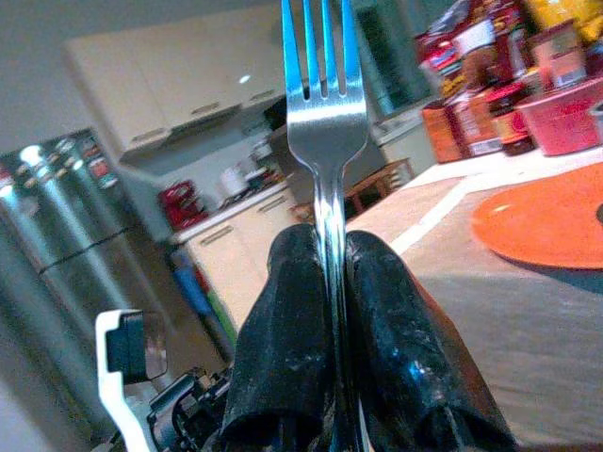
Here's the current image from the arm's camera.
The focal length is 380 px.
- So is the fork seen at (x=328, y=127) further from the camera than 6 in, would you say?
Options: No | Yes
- No
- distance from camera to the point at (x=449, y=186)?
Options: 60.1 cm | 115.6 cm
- 60.1 cm
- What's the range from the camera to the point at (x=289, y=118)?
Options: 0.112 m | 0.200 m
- 0.112 m
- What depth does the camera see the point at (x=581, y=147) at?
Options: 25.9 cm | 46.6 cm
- 46.6 cm
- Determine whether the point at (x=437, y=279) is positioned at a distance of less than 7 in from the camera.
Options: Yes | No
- No
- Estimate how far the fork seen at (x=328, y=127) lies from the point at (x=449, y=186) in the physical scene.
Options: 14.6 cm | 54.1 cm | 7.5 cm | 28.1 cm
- 54.1 cm
